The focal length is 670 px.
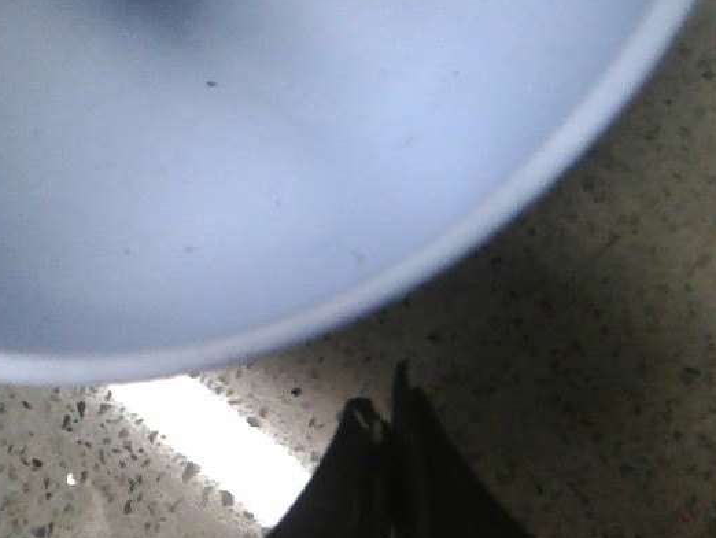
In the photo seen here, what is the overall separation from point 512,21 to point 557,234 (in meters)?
0.06

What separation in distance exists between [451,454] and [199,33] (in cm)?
10.7

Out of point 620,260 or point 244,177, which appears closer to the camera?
point 244,177

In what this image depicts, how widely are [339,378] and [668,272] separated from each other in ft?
0.25

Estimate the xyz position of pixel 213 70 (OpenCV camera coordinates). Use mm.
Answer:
(-31, -42, 145)

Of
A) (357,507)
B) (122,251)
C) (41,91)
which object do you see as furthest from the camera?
(41,91)

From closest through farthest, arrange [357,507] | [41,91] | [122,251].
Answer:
[357,507]
[122,251]
[41,91]

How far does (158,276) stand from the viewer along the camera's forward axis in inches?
3.97

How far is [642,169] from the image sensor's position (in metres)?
0.15

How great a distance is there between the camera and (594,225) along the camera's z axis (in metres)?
0.15

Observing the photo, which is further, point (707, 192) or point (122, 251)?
point (707, 192)

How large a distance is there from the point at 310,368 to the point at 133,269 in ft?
0.18

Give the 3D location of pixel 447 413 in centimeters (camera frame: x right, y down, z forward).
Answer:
(1.9, 3.1, 14.3)

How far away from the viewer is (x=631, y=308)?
0.14 meters

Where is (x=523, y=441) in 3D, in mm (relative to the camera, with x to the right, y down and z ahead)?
(34, 36, 141)

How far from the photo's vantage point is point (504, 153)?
0.296 ft

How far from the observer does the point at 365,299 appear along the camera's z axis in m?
0.08

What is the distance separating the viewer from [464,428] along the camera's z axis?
0.14 meters

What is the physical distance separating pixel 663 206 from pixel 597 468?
0.06 metres

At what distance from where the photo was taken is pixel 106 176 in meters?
0.12

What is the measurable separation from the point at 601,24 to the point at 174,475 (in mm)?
118

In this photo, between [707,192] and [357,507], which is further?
[707,192]

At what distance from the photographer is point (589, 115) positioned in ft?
0.25
